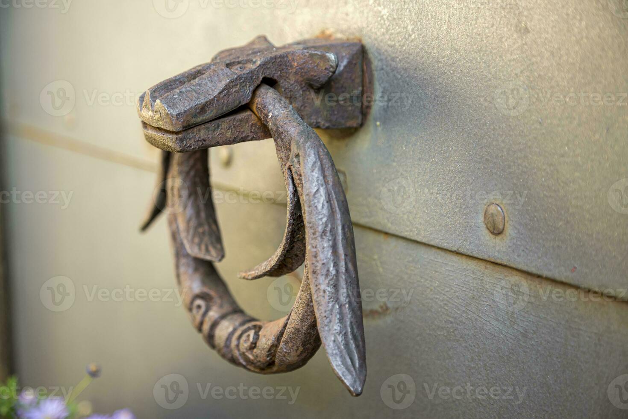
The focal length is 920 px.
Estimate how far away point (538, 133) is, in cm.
49.9
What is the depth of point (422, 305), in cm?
60.3
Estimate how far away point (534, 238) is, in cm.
50.9
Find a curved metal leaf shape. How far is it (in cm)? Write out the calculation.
Pixel: (322, 235)
Opposite edges: (274, 89), (360, 391)
Size in pixels = √((360 − 274)² + (391 − 89)²) = 314 px
Physical size ≈ 16.0 cm
Distance = focal length × physical size / size in pixels = 920 × 16.0 / 314 = 46.9 cm
